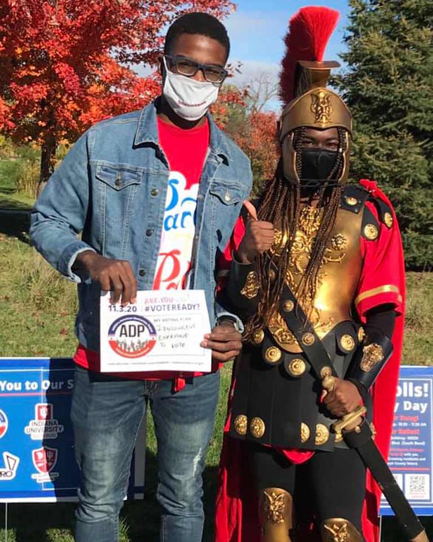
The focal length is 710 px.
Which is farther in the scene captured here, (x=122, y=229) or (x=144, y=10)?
(x=144, y=10)

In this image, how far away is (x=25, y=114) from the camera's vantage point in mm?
12047

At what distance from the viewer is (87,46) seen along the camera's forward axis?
11133 millimetres

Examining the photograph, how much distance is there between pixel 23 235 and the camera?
14.4 meters

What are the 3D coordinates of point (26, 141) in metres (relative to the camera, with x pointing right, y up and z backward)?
(-3.61, 2.46, -13.56)

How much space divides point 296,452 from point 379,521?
0.85m

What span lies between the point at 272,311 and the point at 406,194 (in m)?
10.1

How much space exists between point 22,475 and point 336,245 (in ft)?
6.49

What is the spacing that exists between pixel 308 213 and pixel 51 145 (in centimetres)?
1159

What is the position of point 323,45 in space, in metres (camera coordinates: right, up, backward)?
(0.44, 0.93, -2.95)

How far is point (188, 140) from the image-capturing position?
2.67 meters

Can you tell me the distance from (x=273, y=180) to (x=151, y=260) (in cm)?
73

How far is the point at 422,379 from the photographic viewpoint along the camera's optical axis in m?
3.70

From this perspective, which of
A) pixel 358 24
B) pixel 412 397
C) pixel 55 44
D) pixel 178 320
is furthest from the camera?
pixel 358 24

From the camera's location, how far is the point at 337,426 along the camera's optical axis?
270 cm

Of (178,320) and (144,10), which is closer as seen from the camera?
(178,320)

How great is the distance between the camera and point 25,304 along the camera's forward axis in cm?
888

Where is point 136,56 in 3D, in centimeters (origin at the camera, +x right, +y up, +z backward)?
(-137, 366, -1220)

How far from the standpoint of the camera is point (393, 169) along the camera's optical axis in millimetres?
12305

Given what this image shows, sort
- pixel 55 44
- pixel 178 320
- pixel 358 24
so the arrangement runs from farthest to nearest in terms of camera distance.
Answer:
pixel 358 24, pixel 55 44, pixel 178 320

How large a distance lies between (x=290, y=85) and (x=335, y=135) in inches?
17.1

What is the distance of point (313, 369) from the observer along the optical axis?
9.01 feet
